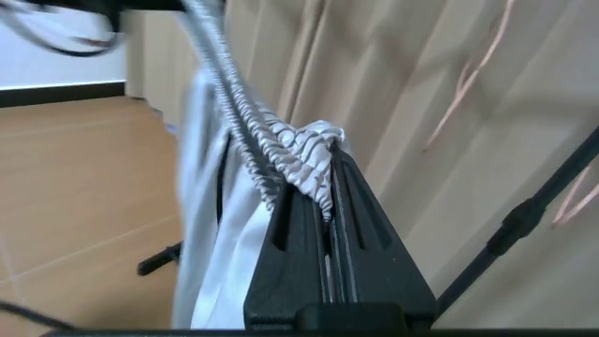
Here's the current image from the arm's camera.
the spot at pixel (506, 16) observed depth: 55.4 cm
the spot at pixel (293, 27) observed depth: 81.6 cm
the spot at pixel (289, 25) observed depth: 81.0 cm
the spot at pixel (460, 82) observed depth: 64.6 cm
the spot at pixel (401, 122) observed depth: 74.5 cm
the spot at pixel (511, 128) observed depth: 59.0 cm
